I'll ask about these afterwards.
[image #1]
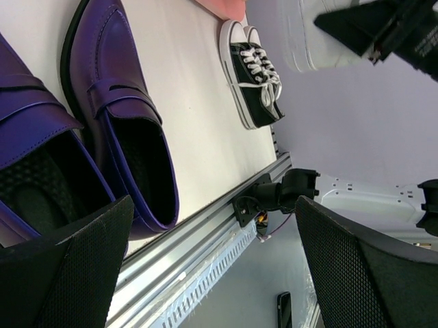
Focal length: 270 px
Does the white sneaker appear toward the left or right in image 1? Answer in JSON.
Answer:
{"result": "right"}
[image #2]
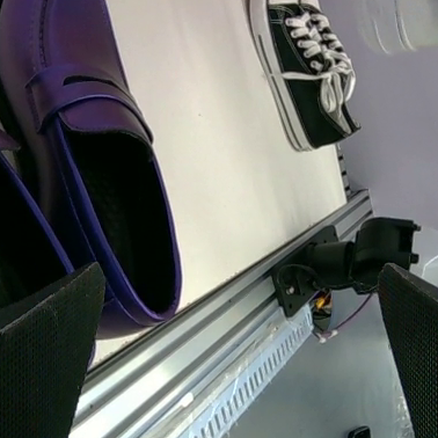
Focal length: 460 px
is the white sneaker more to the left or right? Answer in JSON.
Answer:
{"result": "right"}
